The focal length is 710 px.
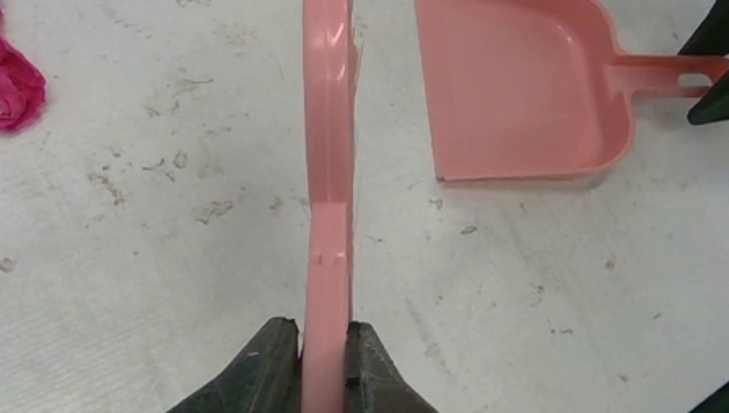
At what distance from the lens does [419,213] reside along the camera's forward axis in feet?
1.33

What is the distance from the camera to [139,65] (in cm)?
38.4

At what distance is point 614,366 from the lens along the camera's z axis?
409mm

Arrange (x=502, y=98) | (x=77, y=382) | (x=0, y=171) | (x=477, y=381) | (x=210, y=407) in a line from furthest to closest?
(x=502, y=98) → (x=477, y=381) → (x=0, y=171) → (x=77, y=382) → (x=210, y=407)

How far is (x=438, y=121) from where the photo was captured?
0.43 meters

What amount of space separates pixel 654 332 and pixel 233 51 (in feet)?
0.99

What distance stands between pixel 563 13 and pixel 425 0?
9.9 cm

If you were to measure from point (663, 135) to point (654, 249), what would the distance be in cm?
8.8

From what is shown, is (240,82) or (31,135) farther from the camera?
(240,82)

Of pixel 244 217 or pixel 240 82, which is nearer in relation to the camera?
pixel 244 217

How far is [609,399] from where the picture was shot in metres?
0.40

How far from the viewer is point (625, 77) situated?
18.78 inches

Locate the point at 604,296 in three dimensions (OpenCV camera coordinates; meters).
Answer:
(0.145, 0.055, 0.425)

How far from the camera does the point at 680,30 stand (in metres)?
0.54

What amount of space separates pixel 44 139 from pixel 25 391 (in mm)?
126

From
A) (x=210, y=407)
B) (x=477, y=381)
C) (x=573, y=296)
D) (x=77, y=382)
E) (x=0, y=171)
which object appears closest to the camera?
(x=210, y=407)

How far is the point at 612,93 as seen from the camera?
0.47 meters

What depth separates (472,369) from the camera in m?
0.38

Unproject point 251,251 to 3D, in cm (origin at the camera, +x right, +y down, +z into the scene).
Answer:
(-5.9, 2.4, 36.5)

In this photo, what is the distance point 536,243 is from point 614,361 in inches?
3.26

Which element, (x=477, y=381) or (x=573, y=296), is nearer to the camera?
(x=477, y=381)

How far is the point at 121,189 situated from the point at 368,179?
13.5 centimetres

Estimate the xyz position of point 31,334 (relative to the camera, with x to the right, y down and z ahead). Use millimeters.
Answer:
(-153, 59, 316)
